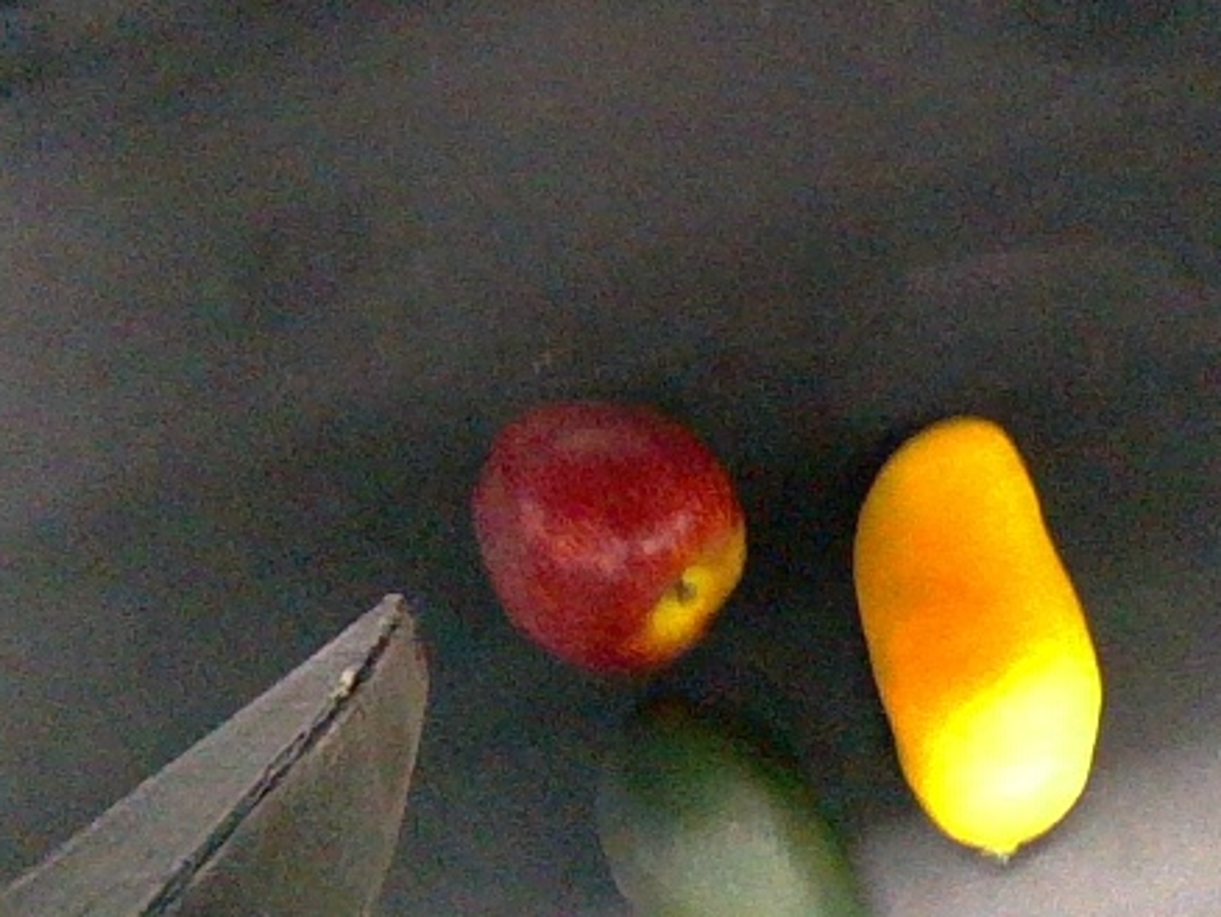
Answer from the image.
Operator: Camera distance of the yellow-orange mango at (977, 631)? (Unit: centimeters) Number only.
Robot: 26.3
Operator: Guess the length of the yellow-orange mango at (977, 631). (Unit: centimeters) Number only.
Robot: 10.4
Operator: How far is the dark green fruit at (737, 857) located from the yellow-orange mango at (977, 631)? (Unit: centimeters) Number only.
Robot: 7.7
Operator: The yellow-orange mango at (977, 631) width? (Unit: centimeters) Number only.
Robot: 5.4
Operator: Tell me how wide the red fruit at (609, 536) is. (Unit: centimeters) Number only.
Robot: 7.4
